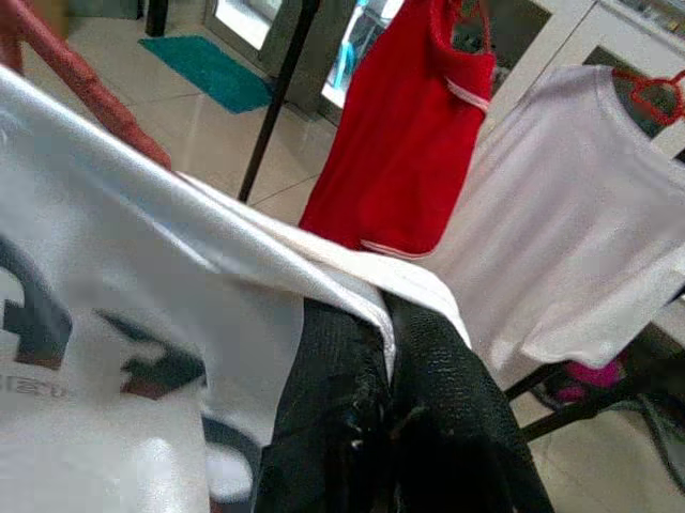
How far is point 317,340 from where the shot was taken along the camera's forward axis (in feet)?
0.223

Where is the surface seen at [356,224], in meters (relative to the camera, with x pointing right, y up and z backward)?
(0.022, 0.043, -0.685)

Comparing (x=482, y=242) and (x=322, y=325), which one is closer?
(x=322, y=325)

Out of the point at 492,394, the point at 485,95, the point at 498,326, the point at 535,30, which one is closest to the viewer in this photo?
the point at 492,394

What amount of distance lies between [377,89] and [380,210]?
0.229 metres

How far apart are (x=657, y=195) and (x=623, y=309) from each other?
142mm

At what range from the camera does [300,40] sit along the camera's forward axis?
0.724 meters

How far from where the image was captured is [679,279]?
494 millimetres

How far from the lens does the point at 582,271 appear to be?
0.575 m

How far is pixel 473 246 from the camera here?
29.57 inches

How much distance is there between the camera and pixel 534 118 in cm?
66.1

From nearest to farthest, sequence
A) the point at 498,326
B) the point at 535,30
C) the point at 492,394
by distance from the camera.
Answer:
the point at 492,394 → the point at 498,326 → the point at 535,30

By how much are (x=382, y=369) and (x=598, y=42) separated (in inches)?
46.33

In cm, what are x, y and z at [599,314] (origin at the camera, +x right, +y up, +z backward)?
(31.9, -7.8, -53.2)

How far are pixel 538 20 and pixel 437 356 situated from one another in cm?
119.1

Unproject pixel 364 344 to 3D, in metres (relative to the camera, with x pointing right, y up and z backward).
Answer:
(0.003, -0.014, -0.067)

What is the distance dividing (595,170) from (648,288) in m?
0.169

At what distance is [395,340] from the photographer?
0.234 feet

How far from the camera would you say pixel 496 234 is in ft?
2.342

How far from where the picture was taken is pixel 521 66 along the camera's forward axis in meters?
1.079

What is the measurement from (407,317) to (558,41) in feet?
3.857

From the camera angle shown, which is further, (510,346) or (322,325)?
(510,346)

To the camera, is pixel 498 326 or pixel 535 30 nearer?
pixel 498 326
